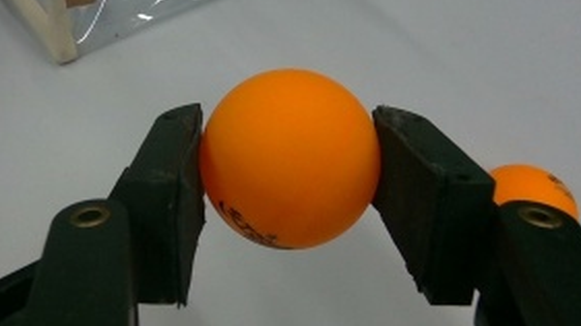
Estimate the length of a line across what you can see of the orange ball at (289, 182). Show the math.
True size ≈ 3.2 cm
Opposite edges: (289, 69), (289, 246)
Size in pixels = 246 − 69 = 177 px
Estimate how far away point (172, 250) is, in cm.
6.7
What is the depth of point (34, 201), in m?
0.190
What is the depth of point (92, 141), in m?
0.211
